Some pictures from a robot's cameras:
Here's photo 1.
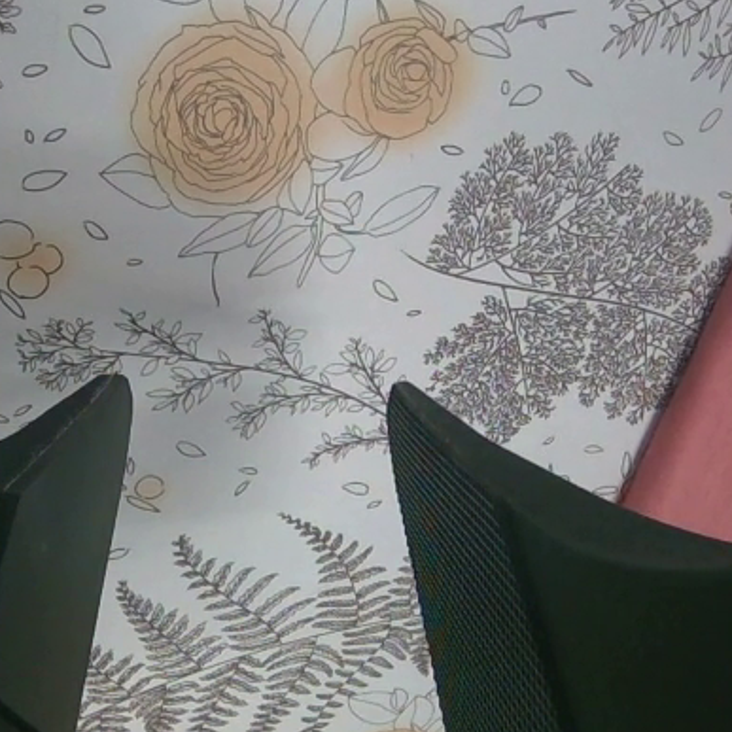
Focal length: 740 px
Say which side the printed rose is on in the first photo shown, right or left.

Left

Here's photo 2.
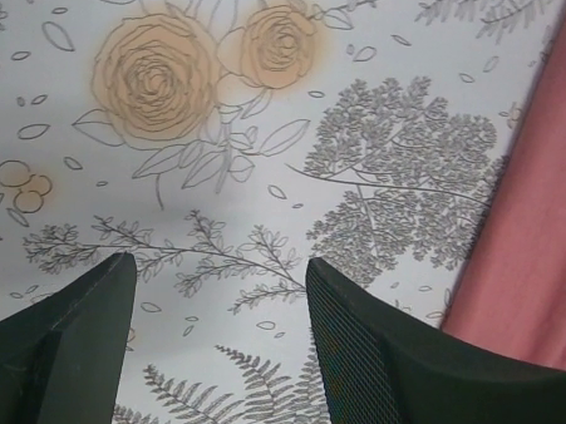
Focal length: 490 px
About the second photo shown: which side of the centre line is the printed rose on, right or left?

Left

